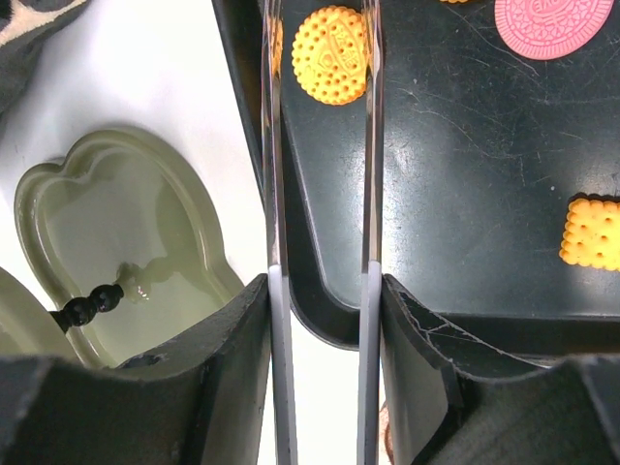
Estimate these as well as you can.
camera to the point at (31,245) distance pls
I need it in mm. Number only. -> 422
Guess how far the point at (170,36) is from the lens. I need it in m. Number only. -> 0.278
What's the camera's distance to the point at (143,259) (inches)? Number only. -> 14.2
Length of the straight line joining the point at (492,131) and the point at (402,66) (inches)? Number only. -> 2.2
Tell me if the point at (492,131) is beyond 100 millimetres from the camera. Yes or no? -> yes
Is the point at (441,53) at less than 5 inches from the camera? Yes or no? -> no
